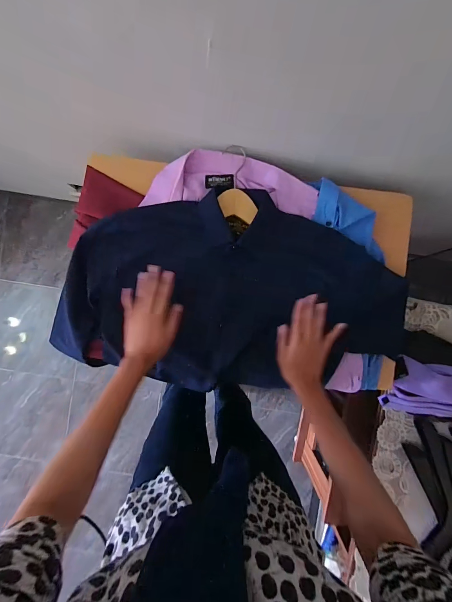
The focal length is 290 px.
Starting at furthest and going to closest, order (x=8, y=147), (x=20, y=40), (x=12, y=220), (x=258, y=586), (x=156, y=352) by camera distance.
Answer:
1. (x=12, y=220)
2. (x=8, y=147)
3. (x=20, y=40)
4. (x=156, y=352)
5. (x=258, y=586)

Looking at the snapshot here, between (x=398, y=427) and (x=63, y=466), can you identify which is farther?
(x=398, y=427)

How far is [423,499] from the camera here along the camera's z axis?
67.5cm

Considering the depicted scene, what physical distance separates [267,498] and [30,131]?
1.520 m

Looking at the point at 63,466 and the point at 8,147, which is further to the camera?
the point at 8,147

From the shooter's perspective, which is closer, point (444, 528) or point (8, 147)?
point (444, 528)

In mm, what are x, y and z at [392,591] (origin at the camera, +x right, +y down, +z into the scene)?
(152, 265, 262)

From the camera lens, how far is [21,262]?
4.309 feet

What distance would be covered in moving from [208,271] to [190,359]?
0.176 meters

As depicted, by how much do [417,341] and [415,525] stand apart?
0.440 meters

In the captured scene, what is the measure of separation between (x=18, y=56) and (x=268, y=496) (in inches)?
61.53

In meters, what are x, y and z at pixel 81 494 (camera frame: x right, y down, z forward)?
(-0.185, 0.247, 0.366)

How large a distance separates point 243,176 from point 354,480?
1.761 feet

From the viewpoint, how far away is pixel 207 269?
0.545 metres

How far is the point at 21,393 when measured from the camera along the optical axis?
1.338 metres

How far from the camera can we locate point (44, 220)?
1323 millimetres

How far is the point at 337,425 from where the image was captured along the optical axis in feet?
1.433

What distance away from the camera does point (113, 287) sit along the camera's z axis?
531 millimetres

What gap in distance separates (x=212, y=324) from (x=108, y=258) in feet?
0.745

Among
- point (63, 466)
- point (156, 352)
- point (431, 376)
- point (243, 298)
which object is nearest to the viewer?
point (63, 466)

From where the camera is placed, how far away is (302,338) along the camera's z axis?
51.1 cm

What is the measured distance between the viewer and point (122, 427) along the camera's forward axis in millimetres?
1284

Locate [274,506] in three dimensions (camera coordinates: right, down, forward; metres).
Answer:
(0.073, 0.308, 0.430)
